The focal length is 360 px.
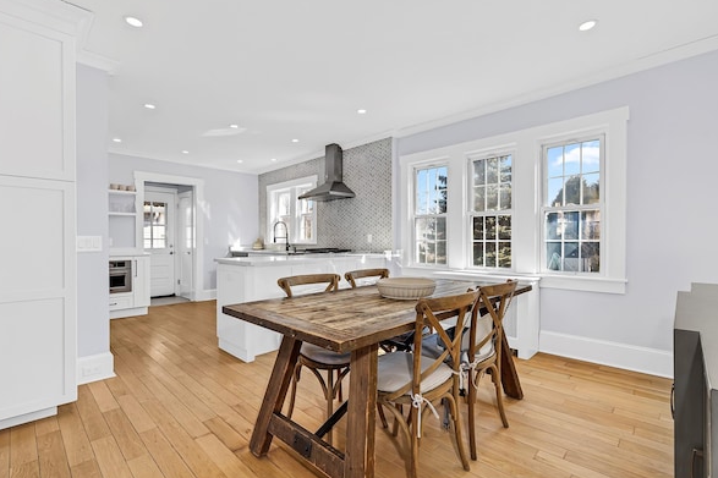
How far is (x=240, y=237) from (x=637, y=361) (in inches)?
253

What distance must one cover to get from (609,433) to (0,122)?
396 cm

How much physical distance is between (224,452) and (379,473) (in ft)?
2.72

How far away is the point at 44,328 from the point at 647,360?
440cm

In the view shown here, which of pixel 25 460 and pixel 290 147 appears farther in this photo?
pixel 290 147

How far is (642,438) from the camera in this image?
6.65 feet

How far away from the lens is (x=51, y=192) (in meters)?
2.20

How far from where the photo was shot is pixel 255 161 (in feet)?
21.5

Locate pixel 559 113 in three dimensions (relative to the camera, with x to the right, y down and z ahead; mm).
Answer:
(1908, -1197, 3455)

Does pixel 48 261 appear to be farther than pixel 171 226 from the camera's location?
No

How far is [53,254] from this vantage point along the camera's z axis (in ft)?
7.23

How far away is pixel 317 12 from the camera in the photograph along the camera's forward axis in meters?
2.35

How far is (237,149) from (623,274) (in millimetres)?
5251

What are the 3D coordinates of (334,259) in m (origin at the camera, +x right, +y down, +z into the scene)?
(-0.28, 0.24, 4.08)

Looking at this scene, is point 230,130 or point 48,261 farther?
point 230,130

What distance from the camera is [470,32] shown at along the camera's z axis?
2.56 meters

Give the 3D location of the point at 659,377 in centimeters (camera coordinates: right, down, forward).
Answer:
(240, 111, 288)

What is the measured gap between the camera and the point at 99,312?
2.88 m

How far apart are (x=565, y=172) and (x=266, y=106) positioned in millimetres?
3165

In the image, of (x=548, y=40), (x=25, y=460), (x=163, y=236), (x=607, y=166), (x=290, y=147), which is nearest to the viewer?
(x=25, y=460)

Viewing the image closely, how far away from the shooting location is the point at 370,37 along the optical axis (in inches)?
103

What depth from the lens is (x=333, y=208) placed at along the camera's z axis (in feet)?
19.0

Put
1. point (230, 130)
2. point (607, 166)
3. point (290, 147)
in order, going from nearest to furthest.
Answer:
1. point (607, 166)
2. point (230, 130)
3. point (290, 147)
